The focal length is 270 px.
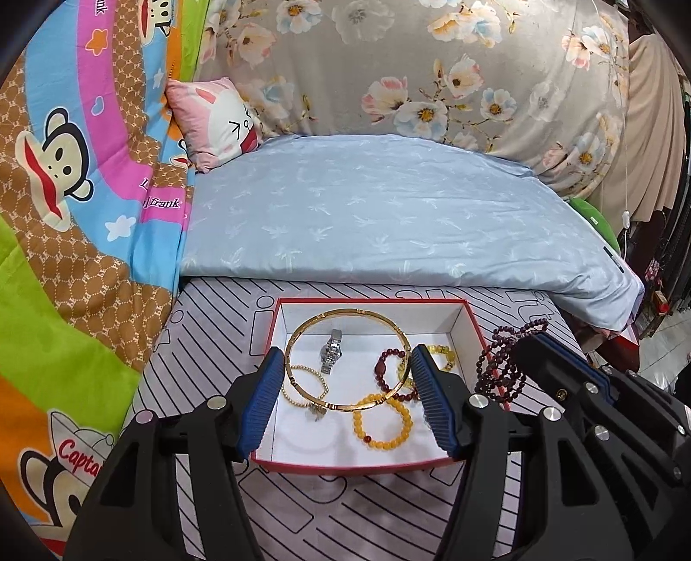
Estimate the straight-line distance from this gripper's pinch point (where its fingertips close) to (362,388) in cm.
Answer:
17.2

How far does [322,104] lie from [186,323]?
931 millimetres

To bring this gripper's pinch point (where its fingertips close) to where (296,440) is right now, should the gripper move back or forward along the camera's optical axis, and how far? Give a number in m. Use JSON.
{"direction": "forward", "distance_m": 0.098}

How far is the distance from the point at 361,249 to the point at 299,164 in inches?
18.17

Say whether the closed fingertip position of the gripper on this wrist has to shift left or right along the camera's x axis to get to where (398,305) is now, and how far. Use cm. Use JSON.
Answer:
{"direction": "right", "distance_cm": 6.1}

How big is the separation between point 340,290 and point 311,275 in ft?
0.16

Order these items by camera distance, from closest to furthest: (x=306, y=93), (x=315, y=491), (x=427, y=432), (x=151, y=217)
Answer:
(x=315, y=491)
(x=427, y=432)
(x=151, y=217)
(x=306, y=93)

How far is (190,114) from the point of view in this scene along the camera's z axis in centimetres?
59.1

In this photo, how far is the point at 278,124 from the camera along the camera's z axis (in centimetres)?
92.7

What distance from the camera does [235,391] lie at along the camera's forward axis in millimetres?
83

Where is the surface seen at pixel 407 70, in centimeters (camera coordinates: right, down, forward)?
(22.8, -77.8, 73.7)

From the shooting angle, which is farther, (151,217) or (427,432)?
(151,217)

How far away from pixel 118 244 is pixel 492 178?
1.09 metres

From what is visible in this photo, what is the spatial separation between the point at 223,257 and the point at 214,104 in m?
0.62

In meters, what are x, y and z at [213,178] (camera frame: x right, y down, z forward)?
(-0.378, -0.293, 0.654)

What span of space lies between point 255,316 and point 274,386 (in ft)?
0.87

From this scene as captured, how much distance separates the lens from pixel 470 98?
0.79 m

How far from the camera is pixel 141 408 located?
0.22m

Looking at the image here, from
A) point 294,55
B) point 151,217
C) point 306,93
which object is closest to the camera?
point 151,217

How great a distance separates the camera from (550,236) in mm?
541

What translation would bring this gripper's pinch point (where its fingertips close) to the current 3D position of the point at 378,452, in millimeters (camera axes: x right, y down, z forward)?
(32, 136, 92)

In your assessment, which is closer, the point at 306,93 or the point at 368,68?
the point at 368,68

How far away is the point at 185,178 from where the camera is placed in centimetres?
51.5

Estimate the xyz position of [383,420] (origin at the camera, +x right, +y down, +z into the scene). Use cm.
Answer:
(4.0, 14.8, 24.9)

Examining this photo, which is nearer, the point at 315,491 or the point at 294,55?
the point at 315,491

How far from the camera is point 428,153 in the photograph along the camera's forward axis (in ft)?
2.93

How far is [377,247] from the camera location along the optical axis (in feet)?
1.41
